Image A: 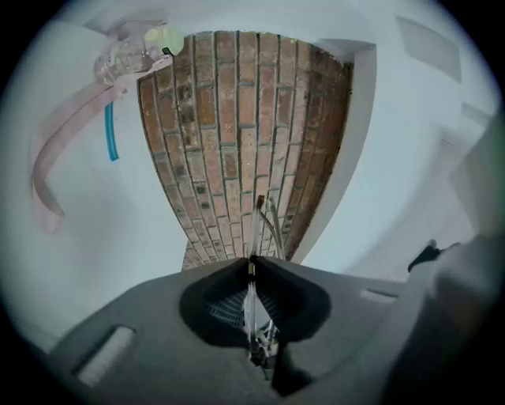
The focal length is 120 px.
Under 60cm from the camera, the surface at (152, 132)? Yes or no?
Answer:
Yes
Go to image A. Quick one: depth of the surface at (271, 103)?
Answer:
30.1cm
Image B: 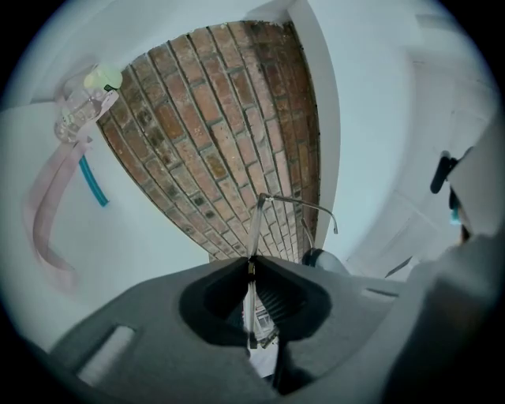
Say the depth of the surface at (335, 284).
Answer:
4.8cm
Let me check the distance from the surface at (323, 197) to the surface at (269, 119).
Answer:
49.0cm
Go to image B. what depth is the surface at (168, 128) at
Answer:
26.7cm
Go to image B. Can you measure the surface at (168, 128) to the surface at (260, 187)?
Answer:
38.0cm
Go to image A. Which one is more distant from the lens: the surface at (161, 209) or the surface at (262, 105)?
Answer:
The surface at (161, 209)
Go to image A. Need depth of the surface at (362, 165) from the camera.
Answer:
30.5cm
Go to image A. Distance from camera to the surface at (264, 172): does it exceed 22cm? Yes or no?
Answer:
Yes
